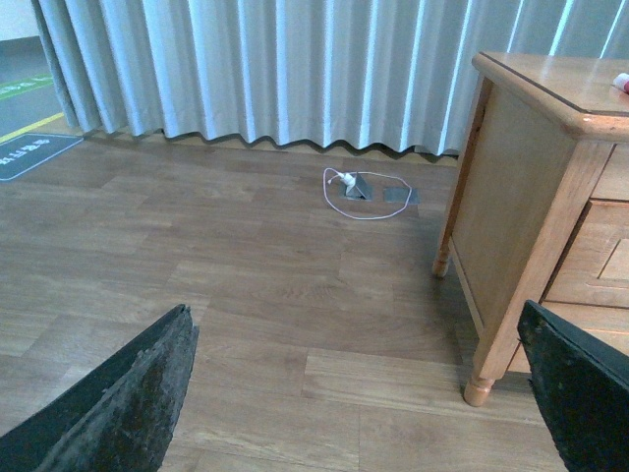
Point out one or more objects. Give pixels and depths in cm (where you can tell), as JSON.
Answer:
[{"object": "nightstand", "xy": [510, 177], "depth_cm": 57.7}, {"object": "white cable", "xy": [347, 179]}]

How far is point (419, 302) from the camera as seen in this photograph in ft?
3.05

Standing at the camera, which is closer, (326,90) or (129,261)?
(129,261)

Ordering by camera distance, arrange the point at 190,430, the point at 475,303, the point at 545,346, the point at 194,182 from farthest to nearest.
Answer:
the point at 194,182, the point at 475,303, the point at 190,430, the point at 545,346

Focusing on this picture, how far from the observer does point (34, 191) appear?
1294 millimetres

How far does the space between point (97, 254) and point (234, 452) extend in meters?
0.68

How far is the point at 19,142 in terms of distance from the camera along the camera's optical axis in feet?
5.41

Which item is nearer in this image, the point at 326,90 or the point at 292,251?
the point at 292,251

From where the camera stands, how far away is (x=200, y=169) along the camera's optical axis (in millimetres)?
1497

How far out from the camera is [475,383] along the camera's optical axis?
26.00 inches

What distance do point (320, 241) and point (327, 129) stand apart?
2.300ft

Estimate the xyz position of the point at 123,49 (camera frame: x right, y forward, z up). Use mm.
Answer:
(-747, 1518, 750)

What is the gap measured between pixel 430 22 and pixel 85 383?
64.39 inches

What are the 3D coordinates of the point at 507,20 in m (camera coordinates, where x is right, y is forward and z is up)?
(0.669, 1.346, 0.767)

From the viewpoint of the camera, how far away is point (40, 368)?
0.73m

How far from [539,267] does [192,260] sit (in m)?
0.81

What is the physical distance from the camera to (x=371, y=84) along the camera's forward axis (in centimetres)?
152.4

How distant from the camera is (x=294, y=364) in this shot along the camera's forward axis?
763 millimetres
